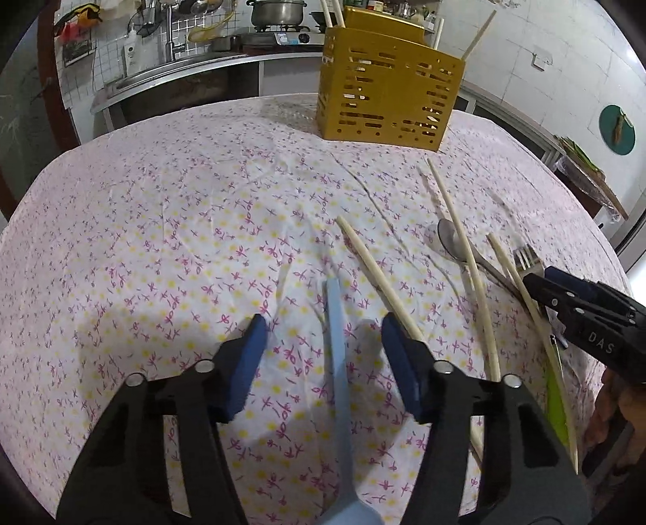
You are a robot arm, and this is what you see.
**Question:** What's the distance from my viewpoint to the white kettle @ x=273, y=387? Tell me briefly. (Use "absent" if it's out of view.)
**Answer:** absent

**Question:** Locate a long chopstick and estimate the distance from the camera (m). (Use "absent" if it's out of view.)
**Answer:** x=377, y=278, 0.146 m

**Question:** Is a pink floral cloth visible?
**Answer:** yes

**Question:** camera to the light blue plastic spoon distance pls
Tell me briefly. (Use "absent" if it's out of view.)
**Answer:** The light blue plastic spoon has a depth from the camera of 0.110 m.

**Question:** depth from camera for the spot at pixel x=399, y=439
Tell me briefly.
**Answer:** The spot at pixel x=399, y=439 is at a depth of 0.093 m.

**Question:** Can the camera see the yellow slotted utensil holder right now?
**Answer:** yes

